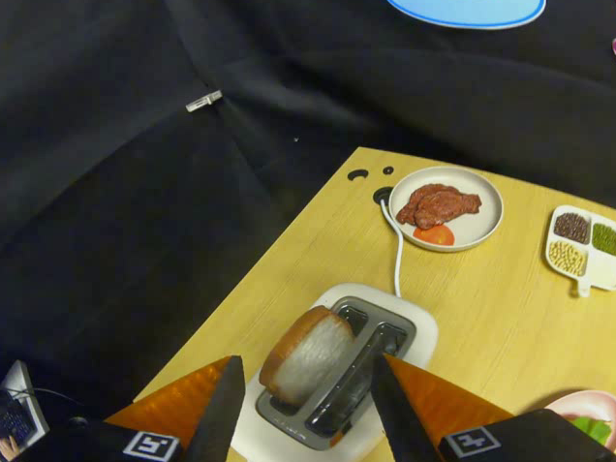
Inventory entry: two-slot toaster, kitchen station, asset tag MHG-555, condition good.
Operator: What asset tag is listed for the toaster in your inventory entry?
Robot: MHG-555
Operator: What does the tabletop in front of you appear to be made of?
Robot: Light-coloured wood
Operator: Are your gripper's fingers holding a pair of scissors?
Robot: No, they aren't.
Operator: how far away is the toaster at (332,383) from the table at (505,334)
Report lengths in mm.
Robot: roughly 280 mm
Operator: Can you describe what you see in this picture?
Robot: A light wooden table holds a toaster with a slice of bread on it, a bowl of meat-like food, a divided dish of beans or grains and part of another dish, with dark cloth behind and my gripper's fingers in front.
